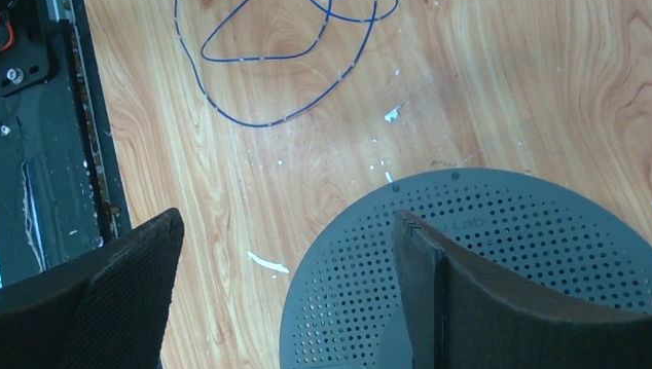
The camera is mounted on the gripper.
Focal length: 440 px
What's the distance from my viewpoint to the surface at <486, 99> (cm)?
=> approx. 28.1 cm
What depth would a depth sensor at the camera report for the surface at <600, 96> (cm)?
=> approx. 26.4 cm
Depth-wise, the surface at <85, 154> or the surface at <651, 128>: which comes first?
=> the surface at <651, 128>
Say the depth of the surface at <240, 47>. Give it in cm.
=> approx. 32.8 cm
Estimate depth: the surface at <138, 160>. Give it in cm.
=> approx. 35.4 cm
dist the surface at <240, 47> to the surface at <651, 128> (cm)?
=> approx. 27.0 cm
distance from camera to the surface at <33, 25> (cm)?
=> approx. 37.4 cm
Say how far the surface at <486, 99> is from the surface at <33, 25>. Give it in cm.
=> approx. 38.4 cm
